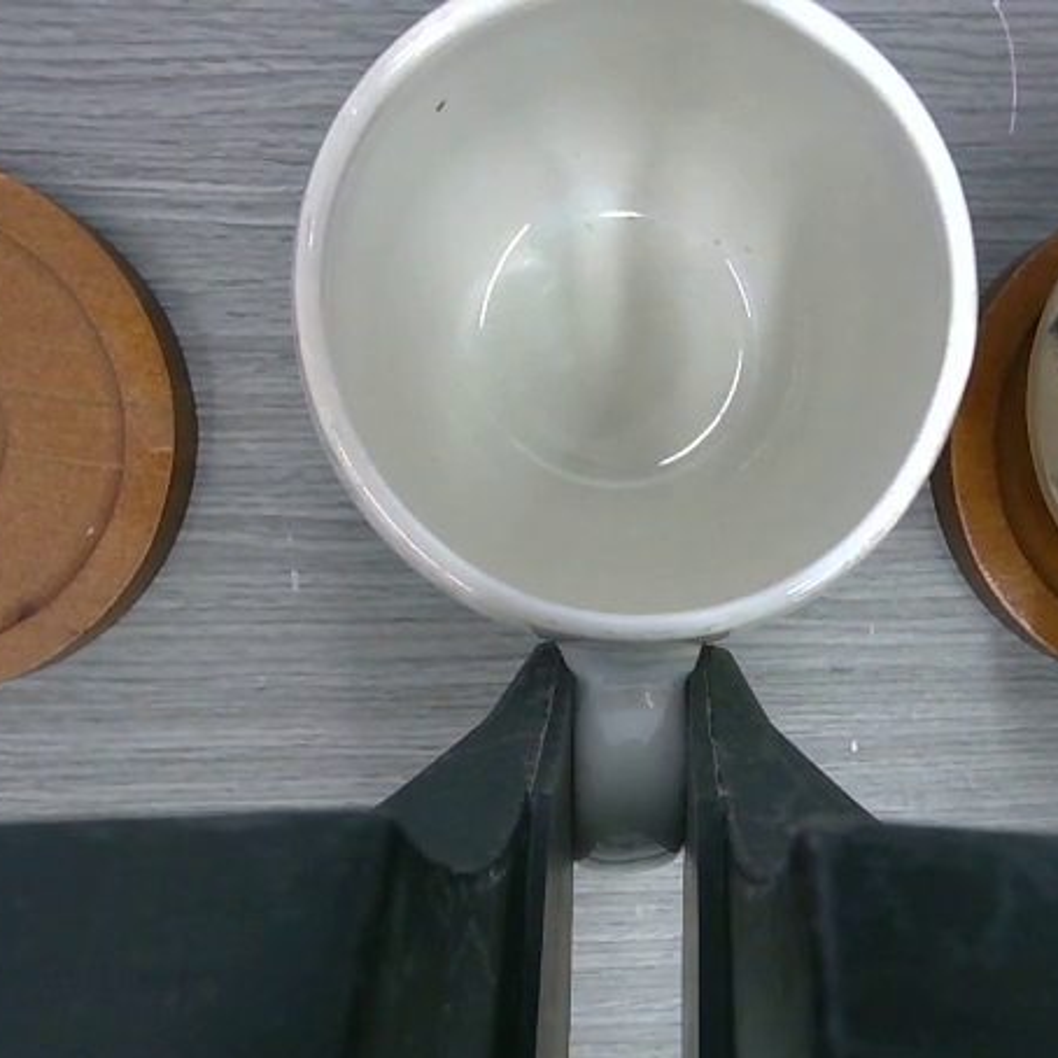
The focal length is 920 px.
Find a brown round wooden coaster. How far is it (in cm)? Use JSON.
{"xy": [43, 413], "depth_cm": 18.2}
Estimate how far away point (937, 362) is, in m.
0.11
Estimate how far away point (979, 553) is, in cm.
19.7
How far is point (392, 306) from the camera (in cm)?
12.1
